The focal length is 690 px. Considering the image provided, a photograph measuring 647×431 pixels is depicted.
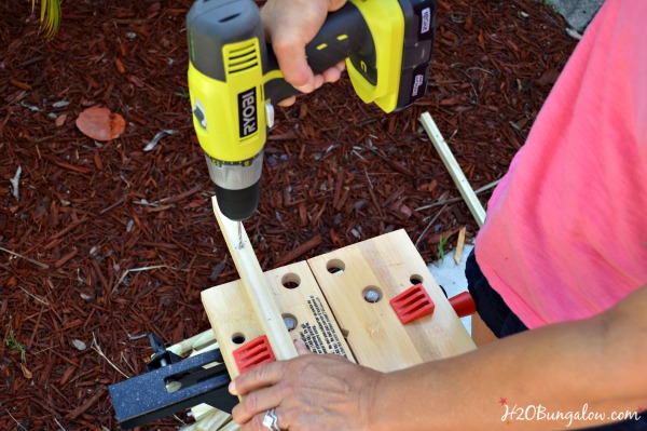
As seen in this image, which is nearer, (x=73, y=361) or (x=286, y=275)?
(x=286, y=275)

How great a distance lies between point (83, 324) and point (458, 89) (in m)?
2.03

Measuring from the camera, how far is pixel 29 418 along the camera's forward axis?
2.42 m

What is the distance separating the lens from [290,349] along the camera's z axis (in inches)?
68.5

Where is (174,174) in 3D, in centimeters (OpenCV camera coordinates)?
(-65, -18, 300)

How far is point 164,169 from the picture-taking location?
3018mm

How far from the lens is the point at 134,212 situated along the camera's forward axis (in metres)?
2.89

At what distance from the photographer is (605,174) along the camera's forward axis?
1250mm

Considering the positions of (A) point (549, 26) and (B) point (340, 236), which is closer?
(B) point (340, 236)

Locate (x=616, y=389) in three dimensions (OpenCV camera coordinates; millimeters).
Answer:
(436, 258, 1033)

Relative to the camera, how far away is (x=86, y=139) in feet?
10.1

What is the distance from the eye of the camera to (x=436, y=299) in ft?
6.38

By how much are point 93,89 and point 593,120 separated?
8.26 feet

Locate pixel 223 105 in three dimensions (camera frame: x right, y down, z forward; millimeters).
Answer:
(-212, -234, 1479)

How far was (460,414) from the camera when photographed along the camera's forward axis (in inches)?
47.8

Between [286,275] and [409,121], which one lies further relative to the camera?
[409,121]

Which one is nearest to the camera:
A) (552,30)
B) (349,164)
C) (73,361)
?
(73,361)

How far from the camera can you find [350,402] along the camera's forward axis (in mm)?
1366

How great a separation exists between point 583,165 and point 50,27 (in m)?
2.59

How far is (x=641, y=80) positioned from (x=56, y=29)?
107 inches

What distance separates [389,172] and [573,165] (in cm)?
180

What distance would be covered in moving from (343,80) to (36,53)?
1.46 meters

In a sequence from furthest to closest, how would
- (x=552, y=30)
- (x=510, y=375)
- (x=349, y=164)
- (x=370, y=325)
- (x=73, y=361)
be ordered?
(x=552, y=30) > (x=349, y=164) > (x=73, y=361) > (x=370, y=325) > (x=510, y=375)
